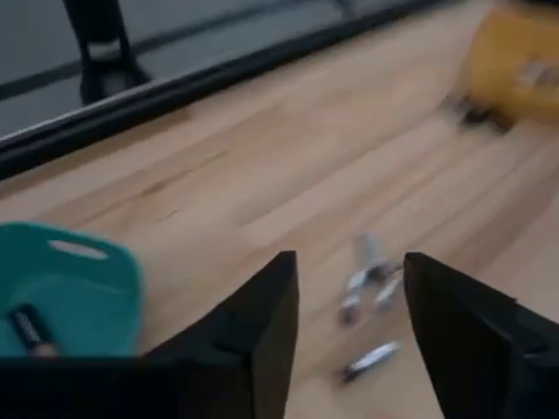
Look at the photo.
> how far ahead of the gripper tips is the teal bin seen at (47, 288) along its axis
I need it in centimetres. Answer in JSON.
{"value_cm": 13.8}
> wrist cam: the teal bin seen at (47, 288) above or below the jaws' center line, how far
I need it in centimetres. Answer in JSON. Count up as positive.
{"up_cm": -9.5}
